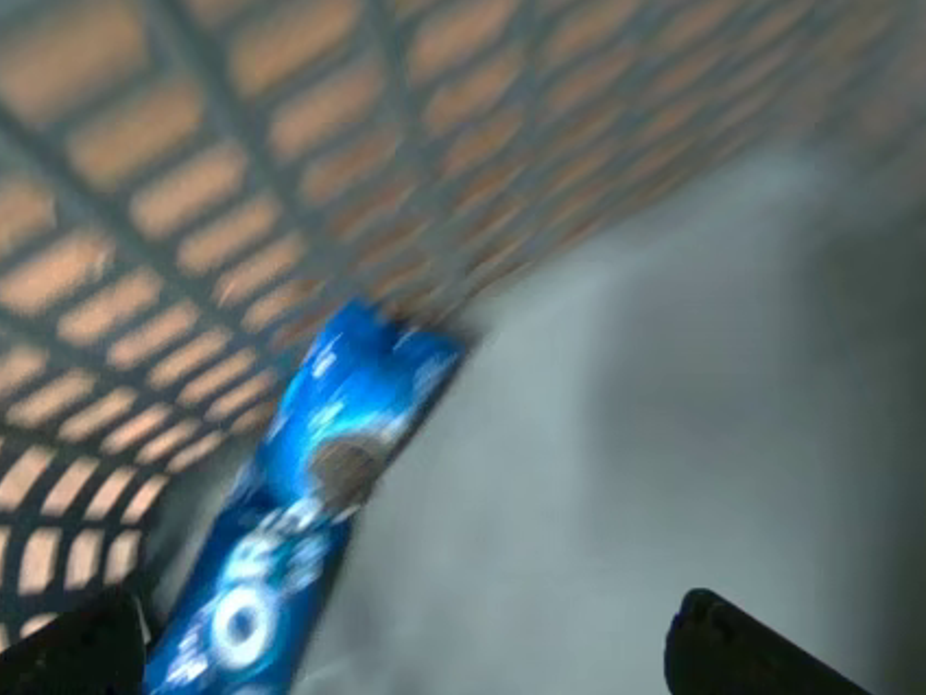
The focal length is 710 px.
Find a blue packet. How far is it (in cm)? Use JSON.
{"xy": [374, 372], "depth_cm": 26.4}
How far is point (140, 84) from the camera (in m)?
0.130
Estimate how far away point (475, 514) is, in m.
0.295
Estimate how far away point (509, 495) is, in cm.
29.5
